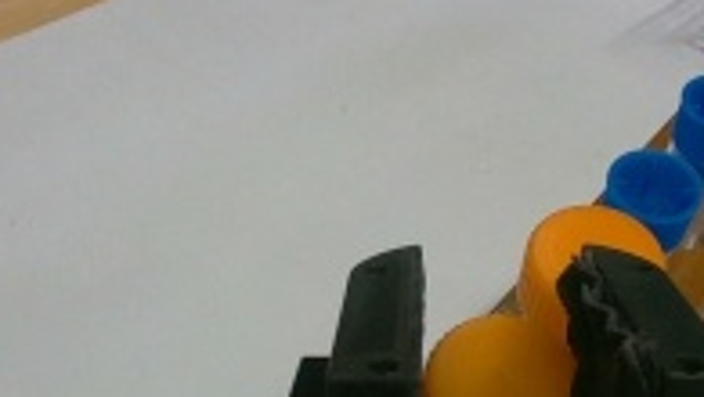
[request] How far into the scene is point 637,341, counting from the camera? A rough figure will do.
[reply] It's 73 mm away.
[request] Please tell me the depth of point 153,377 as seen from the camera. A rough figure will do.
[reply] That's 248 mm.
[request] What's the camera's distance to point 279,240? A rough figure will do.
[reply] The camera is 294 mm from point 279,240.
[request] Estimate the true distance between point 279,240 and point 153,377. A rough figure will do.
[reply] roughly 71 mm
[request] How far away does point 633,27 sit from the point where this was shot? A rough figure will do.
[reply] The depth is 410 mm.
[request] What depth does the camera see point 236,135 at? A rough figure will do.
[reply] Its depth is about 341 mm.
